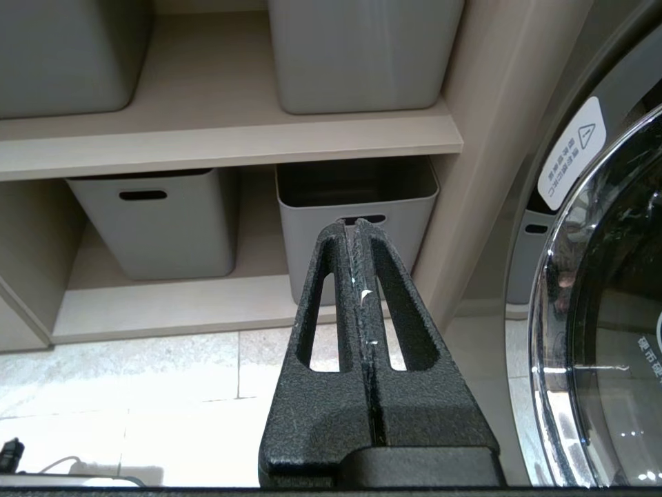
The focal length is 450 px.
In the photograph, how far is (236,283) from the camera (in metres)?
0.92

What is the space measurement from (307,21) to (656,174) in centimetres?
38.3

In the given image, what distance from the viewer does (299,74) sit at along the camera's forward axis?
565 mm

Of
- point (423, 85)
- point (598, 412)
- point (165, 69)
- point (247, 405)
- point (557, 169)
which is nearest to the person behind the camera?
point (557, 169)

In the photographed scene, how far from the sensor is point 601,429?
41.6 cm

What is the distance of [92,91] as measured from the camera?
58.9 centimetres

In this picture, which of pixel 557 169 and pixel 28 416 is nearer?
pixel 557 169

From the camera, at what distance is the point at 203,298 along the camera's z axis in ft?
2.93

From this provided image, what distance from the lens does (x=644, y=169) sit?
1.055 feet

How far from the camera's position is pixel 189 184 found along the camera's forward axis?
71.8cm

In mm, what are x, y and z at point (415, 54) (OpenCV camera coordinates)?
(103, -239, 555)

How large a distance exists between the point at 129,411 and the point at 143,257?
0.926ft

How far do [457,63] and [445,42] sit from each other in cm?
3.8

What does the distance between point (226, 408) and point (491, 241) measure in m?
0.55

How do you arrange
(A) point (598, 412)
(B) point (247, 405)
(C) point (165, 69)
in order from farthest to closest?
(B) point (247, 405) → (C) point (165, 69) → (A) point (598, 412)

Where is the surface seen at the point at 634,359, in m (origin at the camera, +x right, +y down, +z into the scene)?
(0.261, 0.096, 0.390)

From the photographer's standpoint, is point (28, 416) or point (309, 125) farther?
point (28, 416)

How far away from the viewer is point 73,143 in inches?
22.69

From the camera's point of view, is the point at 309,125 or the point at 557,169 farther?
the point at 309,125

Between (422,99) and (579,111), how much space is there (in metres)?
0.28

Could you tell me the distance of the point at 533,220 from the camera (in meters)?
0.41

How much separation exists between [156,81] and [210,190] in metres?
0.19

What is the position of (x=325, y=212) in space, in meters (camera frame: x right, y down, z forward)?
(-0.010, -0.052, 0.669)
